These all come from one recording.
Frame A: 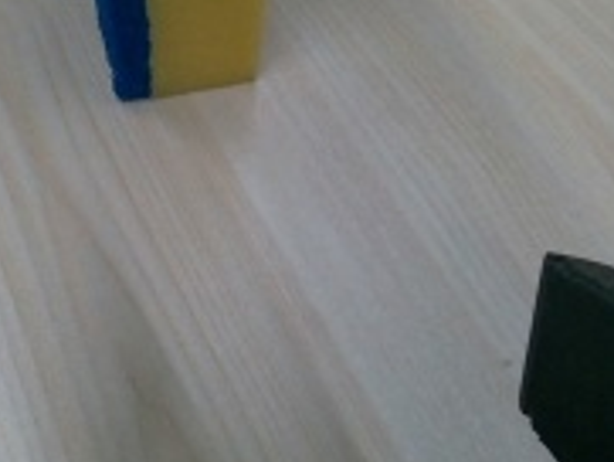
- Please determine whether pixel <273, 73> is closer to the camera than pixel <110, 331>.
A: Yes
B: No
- B
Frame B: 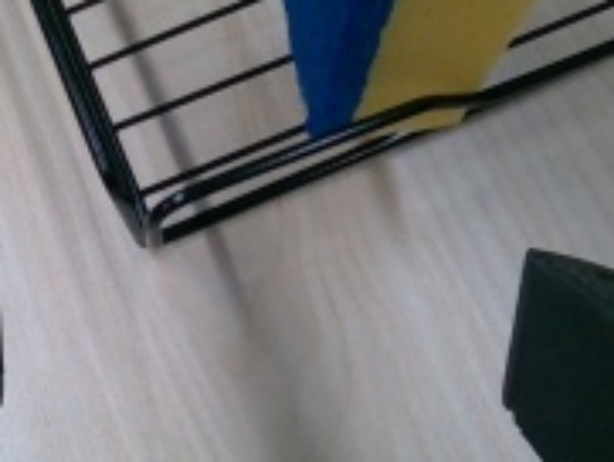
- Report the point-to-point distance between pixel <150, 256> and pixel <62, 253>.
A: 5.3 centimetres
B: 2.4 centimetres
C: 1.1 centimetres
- B
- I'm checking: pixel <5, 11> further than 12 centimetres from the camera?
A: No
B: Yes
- B
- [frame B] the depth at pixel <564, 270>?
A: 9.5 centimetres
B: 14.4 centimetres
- A
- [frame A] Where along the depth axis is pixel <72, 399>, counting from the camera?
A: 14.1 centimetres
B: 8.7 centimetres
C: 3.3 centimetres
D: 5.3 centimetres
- A
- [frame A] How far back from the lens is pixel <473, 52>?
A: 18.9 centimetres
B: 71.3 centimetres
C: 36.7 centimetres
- A
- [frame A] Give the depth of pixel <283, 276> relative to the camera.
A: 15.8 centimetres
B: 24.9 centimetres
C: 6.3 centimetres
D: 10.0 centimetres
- A
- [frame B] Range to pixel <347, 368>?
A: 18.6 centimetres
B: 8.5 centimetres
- A
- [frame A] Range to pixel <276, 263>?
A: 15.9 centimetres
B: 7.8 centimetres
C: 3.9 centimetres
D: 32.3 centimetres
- A
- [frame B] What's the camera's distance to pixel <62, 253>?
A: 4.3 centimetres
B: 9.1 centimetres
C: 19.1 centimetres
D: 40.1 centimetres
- C
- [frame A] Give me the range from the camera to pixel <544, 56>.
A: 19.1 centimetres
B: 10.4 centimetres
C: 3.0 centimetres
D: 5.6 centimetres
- A
